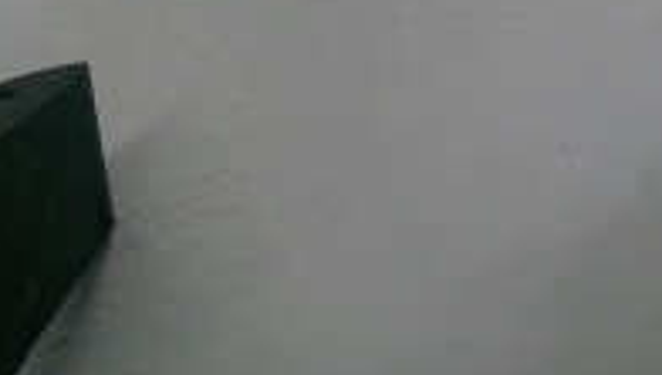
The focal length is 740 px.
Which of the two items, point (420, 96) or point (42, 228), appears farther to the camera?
point (420, 96)

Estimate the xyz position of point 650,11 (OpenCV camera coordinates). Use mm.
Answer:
(49, -27, 107)

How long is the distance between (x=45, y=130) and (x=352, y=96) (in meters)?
0.042

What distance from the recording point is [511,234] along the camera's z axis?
0.319ft

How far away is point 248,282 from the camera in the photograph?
9.8 centimetres

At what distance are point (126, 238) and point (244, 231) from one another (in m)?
0.016

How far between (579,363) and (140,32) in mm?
77

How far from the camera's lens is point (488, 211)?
9.8 cm

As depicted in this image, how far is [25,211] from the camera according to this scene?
0.251 feet

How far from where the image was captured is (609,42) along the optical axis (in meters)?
0.105

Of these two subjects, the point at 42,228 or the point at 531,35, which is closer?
the point at 42,228

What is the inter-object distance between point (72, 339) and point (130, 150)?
0.026m

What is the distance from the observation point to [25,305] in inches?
3.04

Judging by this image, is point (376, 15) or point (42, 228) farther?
point (376, 15)

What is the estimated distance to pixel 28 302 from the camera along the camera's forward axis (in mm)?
78

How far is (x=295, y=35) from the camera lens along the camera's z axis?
0.358ft

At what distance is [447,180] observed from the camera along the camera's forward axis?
0.100m

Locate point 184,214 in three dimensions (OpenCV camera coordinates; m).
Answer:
(-0.019, 0.003, 0.101)

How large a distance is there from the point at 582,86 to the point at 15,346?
0.257 ft

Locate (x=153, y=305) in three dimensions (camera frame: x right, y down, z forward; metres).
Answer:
(-0.022, 0.015, 0.098)
